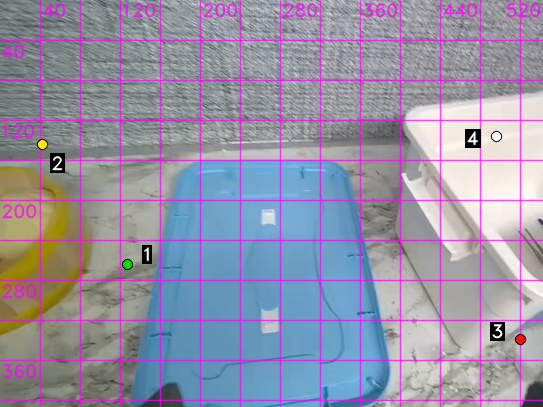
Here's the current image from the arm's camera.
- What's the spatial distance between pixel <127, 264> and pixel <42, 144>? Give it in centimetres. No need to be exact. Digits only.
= 27
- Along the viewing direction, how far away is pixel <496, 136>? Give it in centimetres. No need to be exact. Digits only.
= 40
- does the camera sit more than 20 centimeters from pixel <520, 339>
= Yes.
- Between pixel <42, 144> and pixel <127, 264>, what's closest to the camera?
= pixel <127, 264>
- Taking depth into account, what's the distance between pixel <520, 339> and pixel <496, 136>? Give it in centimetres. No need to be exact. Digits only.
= 24
